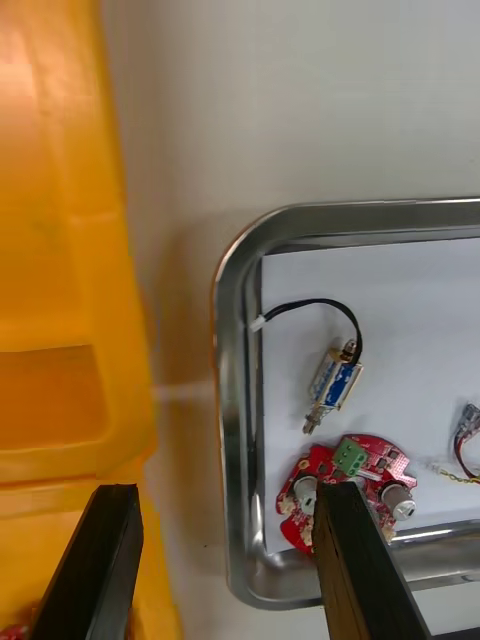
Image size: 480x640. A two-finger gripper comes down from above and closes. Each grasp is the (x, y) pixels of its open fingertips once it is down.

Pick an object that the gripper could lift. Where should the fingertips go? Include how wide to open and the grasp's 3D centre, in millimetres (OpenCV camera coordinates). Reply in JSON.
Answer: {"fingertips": [[294, 378], [360, 390]], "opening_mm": 40, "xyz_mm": [54, 41, 217]}

